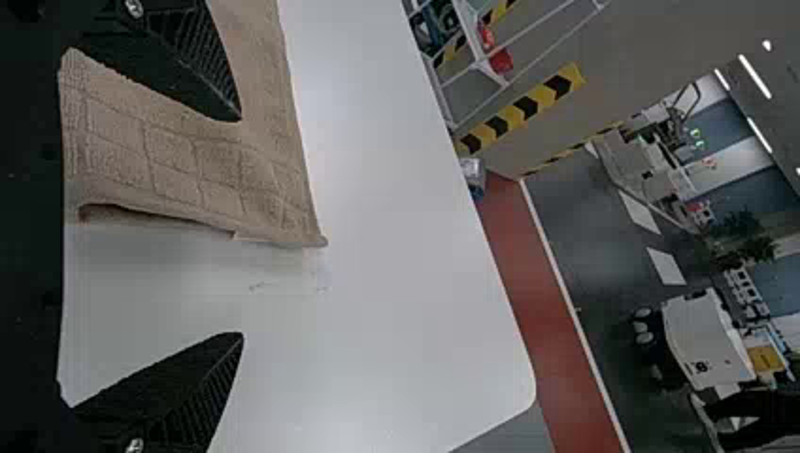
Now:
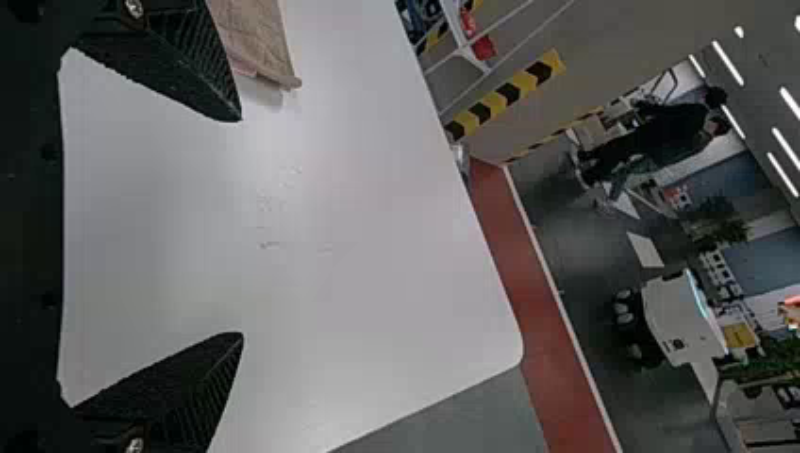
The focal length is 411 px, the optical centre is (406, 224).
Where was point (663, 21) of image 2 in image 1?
[687, 35]
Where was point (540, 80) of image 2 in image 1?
[559, 94]
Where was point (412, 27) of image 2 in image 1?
[429, 40]
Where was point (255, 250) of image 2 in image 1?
[240, 296]
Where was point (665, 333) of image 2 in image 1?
[687, 355]
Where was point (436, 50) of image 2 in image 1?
[453, 63]
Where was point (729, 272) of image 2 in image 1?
[755, 291]
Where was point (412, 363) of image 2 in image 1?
[412, 416]
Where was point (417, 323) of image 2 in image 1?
[420, 370]
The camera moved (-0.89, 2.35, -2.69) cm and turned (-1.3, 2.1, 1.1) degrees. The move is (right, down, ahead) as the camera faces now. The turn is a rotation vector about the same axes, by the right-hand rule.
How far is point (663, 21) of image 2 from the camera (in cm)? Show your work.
Same point in image 1: (687, 35)
Lens distortion: small
Corrected for the turn = (687, 35) rotated by (1.3, -2.1, -1.1) degrees = (665, 23)
Parallax in x = 665 − 663 = 2 px, too small to triangulate
Depth ≈ 201.7 cm
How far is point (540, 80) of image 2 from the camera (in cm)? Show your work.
Same point in image 1: (559, 94)
Lens distortion: small
Corrected for the turn = (559, 94) rotated by (1.3, -2.1, -1.1) degrees = (541, 83)
Parallax in y = 83 − 80 = 3 px, too small to triangulate
Depth ≈ 217.6 cm
